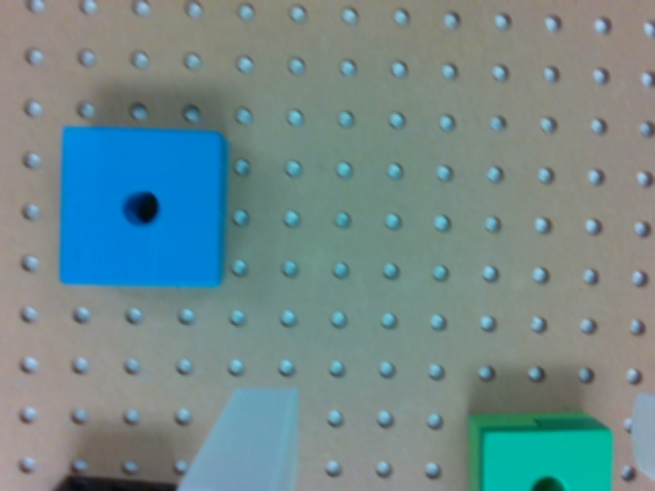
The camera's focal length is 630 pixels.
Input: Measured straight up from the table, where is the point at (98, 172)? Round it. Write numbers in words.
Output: One inch.
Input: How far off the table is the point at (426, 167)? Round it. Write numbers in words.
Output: Zero inches.
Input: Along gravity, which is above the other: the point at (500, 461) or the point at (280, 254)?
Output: The point at (500, 461).
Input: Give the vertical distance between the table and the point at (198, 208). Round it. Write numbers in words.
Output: One inch.
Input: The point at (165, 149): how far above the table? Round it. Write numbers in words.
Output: One inch.
